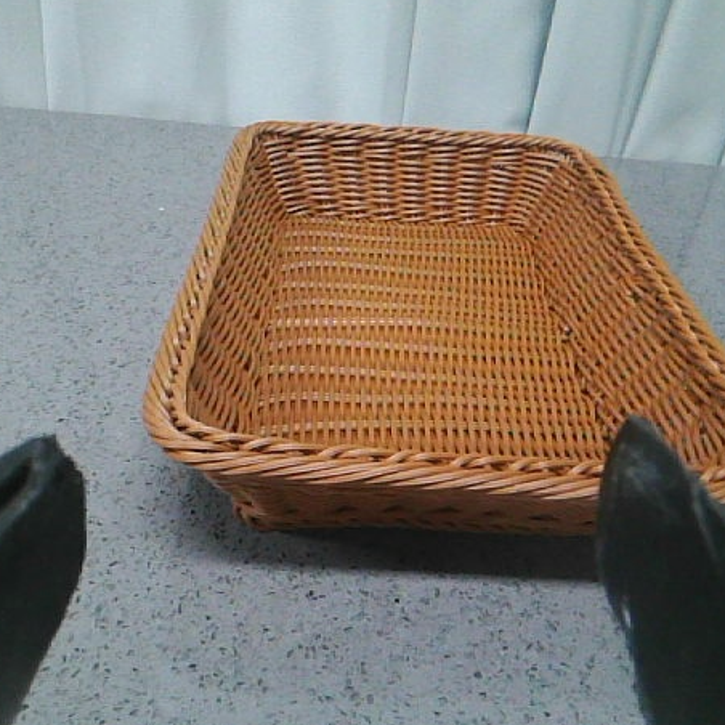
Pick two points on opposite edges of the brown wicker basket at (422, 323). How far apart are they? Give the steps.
Physical size ≈ 24.1 cm
Edge pixels: (168, 324), (710, 332)
Size in the image = √((710 − 168)² + (332 − 324)²) = 542 px
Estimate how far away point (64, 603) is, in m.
0.094
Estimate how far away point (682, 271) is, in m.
0.555
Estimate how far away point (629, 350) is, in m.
0.396
